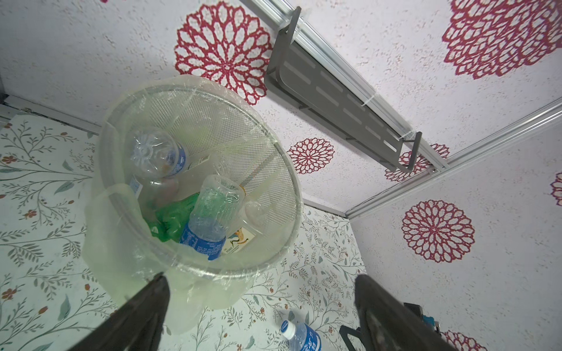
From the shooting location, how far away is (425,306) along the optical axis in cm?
66.5

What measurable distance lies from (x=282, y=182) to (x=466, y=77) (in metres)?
0.52

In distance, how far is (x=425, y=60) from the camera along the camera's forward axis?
423 mm

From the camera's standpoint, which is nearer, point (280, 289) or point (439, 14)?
point (439, 14)

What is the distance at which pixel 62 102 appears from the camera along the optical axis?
43.6 cm

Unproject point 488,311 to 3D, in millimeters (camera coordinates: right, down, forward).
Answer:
(634, 366, 560)

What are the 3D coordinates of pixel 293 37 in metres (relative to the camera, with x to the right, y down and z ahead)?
(0.046, -0.221, 0.339)

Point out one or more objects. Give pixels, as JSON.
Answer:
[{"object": "fine-mesh bin", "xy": [243, 127]}]

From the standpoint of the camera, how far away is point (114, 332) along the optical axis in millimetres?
61

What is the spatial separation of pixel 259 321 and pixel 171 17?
60.5 centimetres

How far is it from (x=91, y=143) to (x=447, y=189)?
1.07m

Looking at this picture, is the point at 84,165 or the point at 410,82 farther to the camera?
the point at 410,82

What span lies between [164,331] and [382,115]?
24.79 inches

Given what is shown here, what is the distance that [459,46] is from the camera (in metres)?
0.41

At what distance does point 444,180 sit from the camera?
27.86 inches

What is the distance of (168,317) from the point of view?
18.0cm

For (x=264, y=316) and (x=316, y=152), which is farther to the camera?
(x=316, y=152)

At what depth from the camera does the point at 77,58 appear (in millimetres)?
379
